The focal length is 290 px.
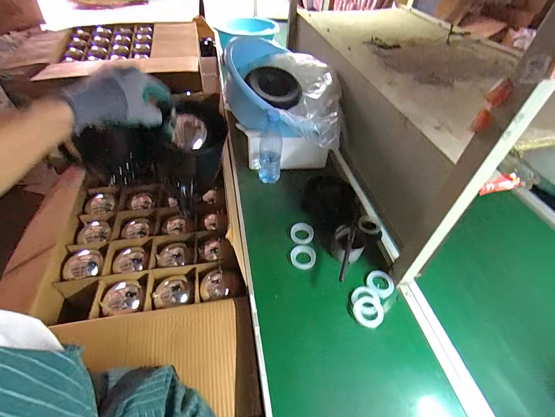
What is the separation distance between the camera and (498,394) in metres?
0.534

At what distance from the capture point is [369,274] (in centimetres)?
66.1

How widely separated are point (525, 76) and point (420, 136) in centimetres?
24.4

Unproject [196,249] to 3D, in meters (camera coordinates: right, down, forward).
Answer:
(-0.218, 0.112, 0.774)

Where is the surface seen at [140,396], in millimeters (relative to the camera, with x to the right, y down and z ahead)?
(-181, 248, 378)

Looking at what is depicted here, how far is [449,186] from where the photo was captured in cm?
47.5

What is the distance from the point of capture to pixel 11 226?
766mm

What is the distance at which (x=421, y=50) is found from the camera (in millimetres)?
881

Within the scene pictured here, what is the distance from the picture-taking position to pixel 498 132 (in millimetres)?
379

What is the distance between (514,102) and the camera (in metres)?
0.352

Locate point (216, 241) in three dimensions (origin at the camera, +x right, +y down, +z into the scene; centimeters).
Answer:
(-16.7, 9.1, 78.6)

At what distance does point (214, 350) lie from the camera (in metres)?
0.570

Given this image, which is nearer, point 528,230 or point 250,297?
point 250,297

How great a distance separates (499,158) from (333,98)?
53.6 centimetres

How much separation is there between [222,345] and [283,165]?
543mm

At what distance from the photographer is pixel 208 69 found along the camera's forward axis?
5.618 ft

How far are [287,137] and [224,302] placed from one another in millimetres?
464

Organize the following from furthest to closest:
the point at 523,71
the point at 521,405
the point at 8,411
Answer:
the point at 521,405 → the point at 523,71 → the point at 8,411

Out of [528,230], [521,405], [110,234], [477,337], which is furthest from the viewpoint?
[528,230]

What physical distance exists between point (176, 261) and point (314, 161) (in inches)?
19.48

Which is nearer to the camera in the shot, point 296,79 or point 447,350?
point 447,350

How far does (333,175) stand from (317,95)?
244 mm
